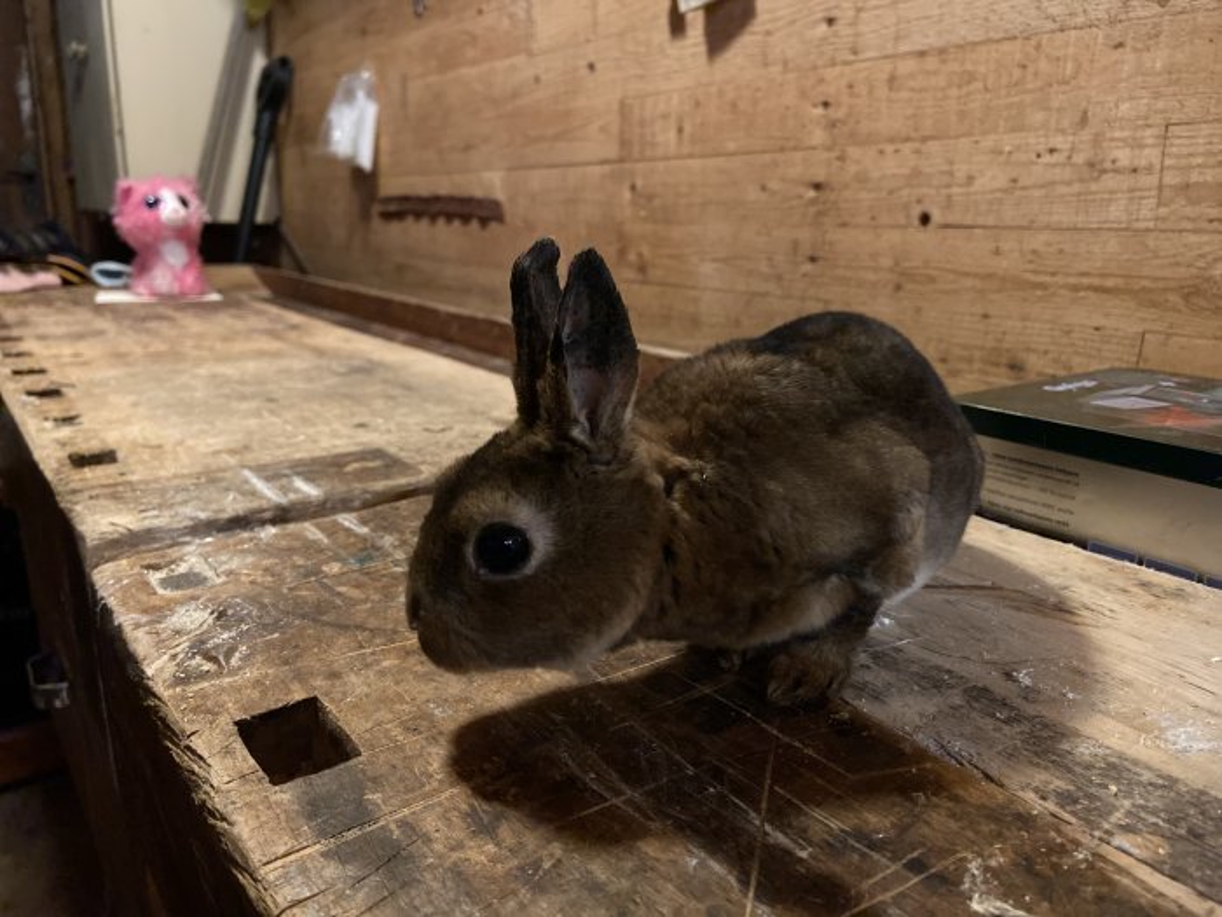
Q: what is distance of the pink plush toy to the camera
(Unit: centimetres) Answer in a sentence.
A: From the viewpoint of this photo, the pink plush toy is 176.5 centimetres away.
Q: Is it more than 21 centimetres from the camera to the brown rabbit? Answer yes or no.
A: Yes.
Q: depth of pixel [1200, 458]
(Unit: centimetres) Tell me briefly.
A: Pixel [1200, 458] appears at a camera distance of 66.6 centimetres.
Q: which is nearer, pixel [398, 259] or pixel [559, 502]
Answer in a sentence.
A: Of the two, pixel [398, 259] and pixel [559, 502], the one nearest the camera is pixel [559, 502].
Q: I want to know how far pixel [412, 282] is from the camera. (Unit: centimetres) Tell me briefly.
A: Judging by eye, pixel [412, 282] is 169.9 centimetres from the camera.
